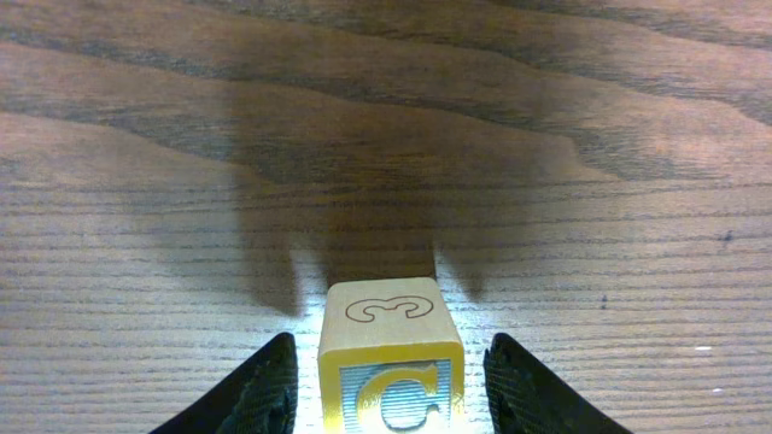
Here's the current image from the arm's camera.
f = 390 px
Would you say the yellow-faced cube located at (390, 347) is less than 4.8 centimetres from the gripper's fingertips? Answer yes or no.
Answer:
Yes
